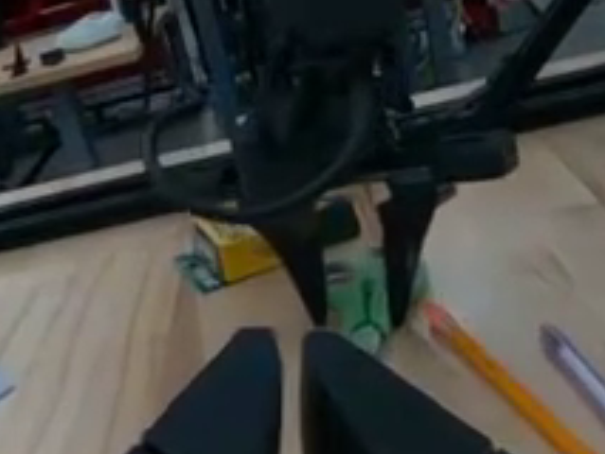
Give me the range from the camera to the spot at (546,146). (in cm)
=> 71.6 centimetres
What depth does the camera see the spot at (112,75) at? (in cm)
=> 231.2 centimetres
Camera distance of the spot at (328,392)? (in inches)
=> 3.5 inches
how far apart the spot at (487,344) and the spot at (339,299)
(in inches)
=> 3.3 inches
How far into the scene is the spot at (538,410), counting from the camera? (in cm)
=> 40.8 centimetres
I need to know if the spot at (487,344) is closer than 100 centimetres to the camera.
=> yes
